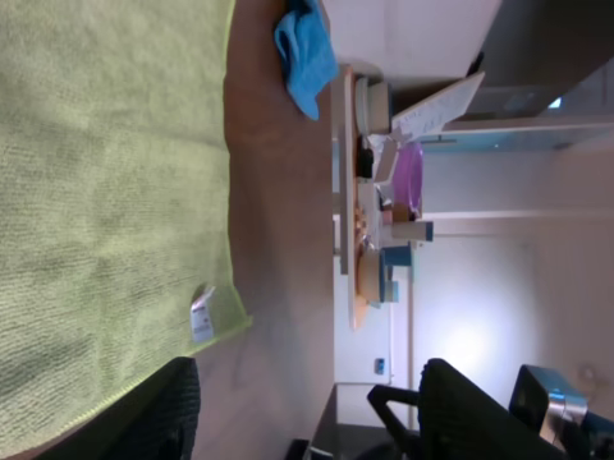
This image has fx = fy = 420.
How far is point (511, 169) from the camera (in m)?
3.006
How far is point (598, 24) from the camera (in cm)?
118.3
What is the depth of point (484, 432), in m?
0.062
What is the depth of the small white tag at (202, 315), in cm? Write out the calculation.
Physical span ≈ 3.3 cm
Edge pixels: (202, 294), (202, 341)
Span in pixels = 341 - 294 = 47 px
Distance = focal length × physical span / span in pixels = 420 × 3.3 / 47 = 29.5 cm
